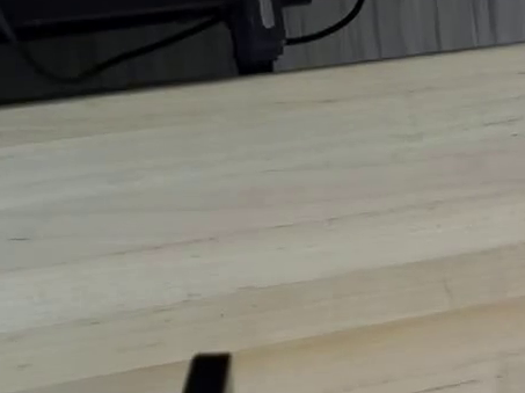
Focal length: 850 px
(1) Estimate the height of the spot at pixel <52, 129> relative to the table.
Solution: Its height is 0.0 cm.
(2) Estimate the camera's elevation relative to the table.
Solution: The camera is at 48.6 cm.
